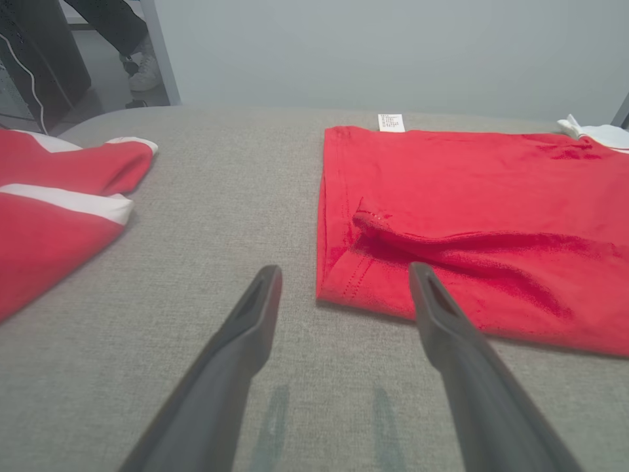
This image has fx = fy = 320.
Which lies at the greater depth: the surface at (257, 32) or the surface at (570, 184)?
surface at (257, 32)
Out of the surface at (396, 297) and the surface at (428, 107), which is closer in?
surface at (396, 297)
What's the distance from my viewpoint to the surface at (568, 242) in cm?
18.9
Next, the distance between the surface at (428, 107) and the surface at (570, 184). Use cm.
48.8
How much more distant than the surface at (204, 414) is the surface at (133, 308) in cm?
12.6
How far is the surface at (257, 32) to the surface at (133, 308) in cm?
62.2
